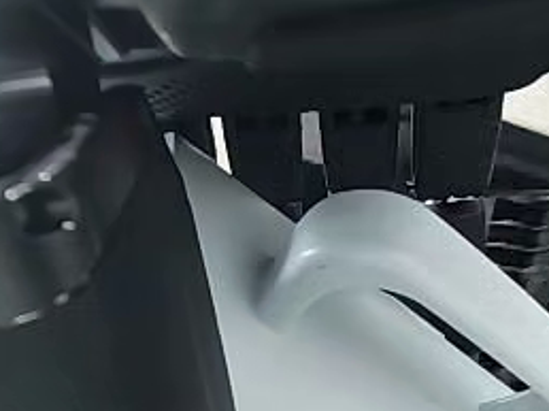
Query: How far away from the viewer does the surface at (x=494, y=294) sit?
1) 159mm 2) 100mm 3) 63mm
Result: 2)
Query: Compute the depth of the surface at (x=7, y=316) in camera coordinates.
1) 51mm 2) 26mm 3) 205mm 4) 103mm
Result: 1)
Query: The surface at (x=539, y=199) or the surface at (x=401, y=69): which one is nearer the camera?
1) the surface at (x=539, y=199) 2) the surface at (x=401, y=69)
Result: 2)
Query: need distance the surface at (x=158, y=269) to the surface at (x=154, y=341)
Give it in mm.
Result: 7mm.
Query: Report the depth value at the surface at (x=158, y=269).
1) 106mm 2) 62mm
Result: 2)
